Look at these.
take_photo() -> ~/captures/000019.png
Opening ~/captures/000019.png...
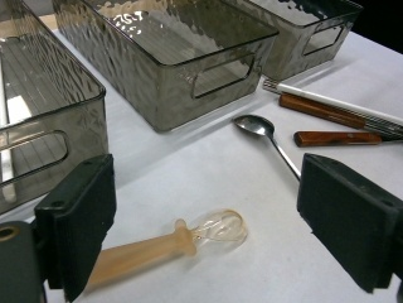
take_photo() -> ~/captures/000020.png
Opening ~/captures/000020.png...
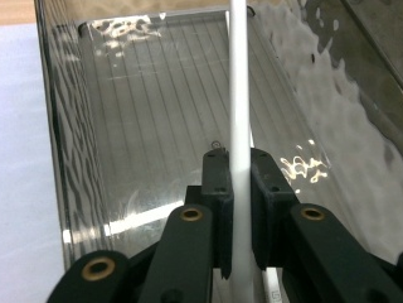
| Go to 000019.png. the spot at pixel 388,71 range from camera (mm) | 440 |
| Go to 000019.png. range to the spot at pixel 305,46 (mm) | 347 |
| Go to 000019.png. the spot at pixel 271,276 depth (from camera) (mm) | 196 |
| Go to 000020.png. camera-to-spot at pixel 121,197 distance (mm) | 163 |
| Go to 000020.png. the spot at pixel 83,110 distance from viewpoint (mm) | 162 |
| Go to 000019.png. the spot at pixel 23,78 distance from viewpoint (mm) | 292 |
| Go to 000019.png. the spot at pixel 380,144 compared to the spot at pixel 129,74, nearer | spot at pixel 129,74 |
